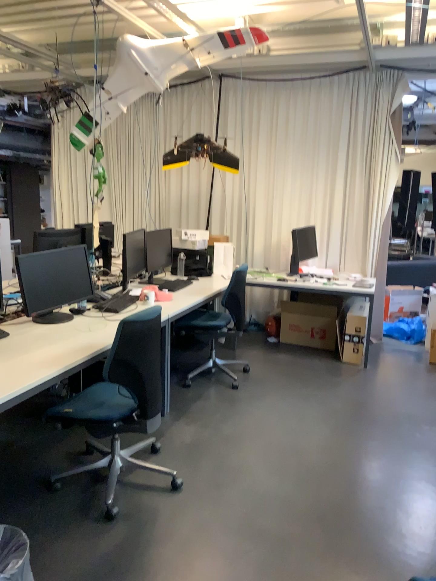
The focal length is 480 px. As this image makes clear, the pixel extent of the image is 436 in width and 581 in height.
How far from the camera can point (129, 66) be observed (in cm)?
375

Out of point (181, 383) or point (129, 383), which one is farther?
point (181, 383)

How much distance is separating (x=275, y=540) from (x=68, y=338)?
1468mm

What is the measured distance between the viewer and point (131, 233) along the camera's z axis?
3693mm

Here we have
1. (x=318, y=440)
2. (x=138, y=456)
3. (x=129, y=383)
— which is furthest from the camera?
(x=318, y=440)

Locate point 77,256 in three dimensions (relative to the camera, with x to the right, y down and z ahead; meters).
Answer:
(-0.91, -0.21, 3.11)

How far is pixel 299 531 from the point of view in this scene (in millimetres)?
2254

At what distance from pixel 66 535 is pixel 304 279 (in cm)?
321

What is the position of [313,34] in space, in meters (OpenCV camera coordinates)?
(0.85, -2.30, 4.36)

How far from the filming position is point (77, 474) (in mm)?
2625

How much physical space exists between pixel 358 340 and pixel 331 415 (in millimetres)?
1247

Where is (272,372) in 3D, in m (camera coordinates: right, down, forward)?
(0.48, 0.74, 4.30)

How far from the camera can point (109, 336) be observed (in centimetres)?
272

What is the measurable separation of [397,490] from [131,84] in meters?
3.46

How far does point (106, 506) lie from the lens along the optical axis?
7.64ft

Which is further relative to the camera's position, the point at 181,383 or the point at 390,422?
the point at 181,383

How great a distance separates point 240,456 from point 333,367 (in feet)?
6.00

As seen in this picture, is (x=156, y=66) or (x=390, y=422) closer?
(x=390, y=422)

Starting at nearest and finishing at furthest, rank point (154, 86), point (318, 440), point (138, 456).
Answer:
point (138, 456) < point (318, 440) < point (154, 86)

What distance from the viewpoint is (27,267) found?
2.92 metres

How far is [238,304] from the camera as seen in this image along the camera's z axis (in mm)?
4379

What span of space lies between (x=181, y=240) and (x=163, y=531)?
3133 millimetres

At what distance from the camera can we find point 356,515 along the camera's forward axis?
238cm
